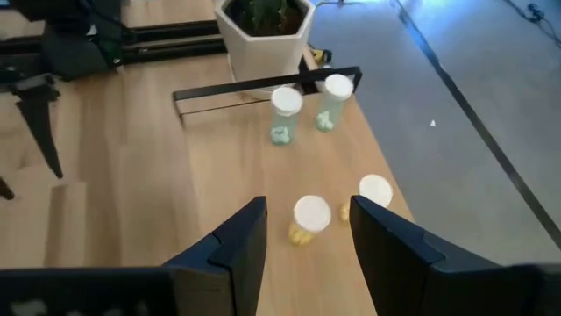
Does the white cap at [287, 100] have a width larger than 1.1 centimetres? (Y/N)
Y

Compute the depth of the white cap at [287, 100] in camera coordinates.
9.7 inches

